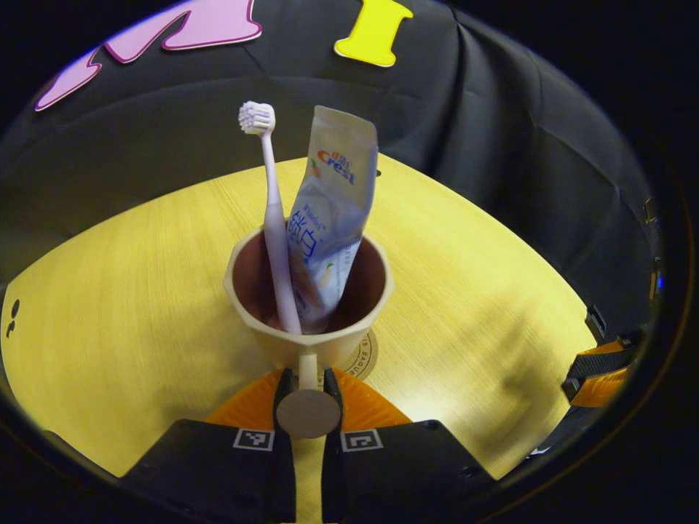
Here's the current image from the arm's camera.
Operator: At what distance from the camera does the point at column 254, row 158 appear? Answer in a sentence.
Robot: The point at column 254, row 158 has a depth from the camera of 0.400 m.
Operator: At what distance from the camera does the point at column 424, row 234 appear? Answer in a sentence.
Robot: The point at column 424, row 234 has a depth from the camera of 0.337 m.
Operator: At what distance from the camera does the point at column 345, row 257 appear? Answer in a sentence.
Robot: The point at column 345, row 257 has a depth from the camera of 0.119 m.
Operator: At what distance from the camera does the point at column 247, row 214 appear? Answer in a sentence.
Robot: The point at column 247, row 214 has a depth from the camera of 0.314 m.
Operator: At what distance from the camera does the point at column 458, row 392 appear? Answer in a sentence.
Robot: The point at column 458, row 392 has a depth from the camera of 0.178 m.
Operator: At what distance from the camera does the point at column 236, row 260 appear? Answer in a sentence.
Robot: The point at column 236, row 260 has a depth from the camera of 0.115 m.
